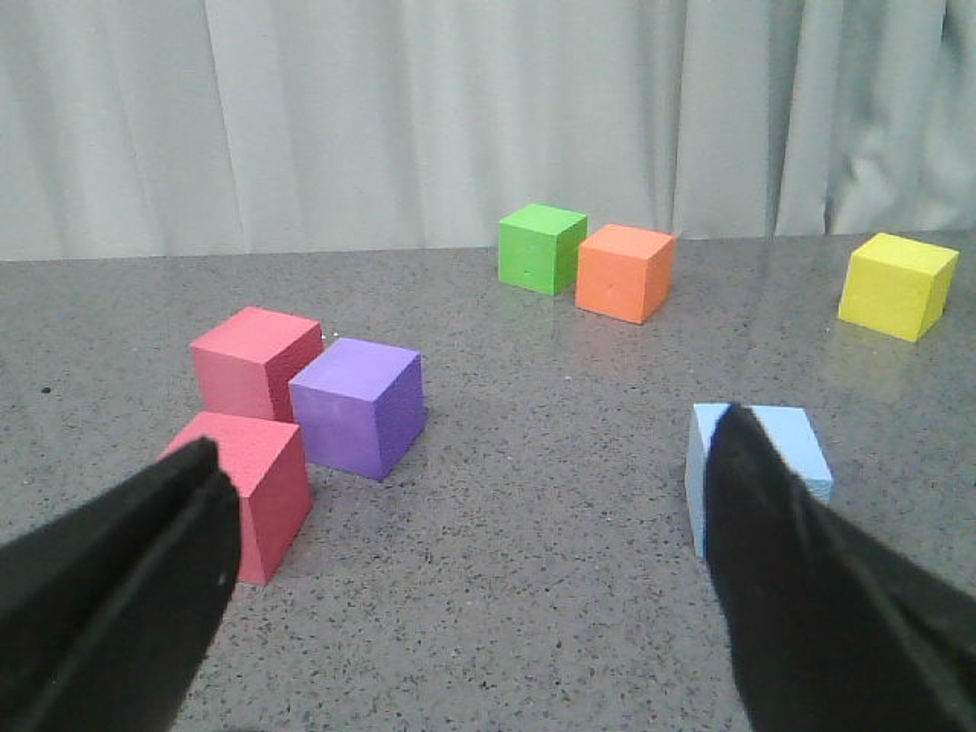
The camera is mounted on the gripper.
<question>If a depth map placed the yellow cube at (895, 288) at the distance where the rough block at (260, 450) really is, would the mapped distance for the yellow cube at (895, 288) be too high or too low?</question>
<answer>too low</answer>
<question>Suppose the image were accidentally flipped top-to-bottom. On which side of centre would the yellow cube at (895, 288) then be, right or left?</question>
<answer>right</answer>
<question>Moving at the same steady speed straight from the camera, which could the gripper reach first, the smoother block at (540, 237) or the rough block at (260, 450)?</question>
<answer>the rough block</answer>
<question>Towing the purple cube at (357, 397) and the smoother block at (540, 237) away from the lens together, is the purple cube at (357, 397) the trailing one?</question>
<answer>yes</answer>
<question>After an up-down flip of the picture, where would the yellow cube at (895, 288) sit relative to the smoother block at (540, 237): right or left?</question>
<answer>right</answer>
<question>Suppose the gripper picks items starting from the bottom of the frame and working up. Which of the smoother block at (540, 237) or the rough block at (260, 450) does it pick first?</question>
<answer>the rough block</answer>
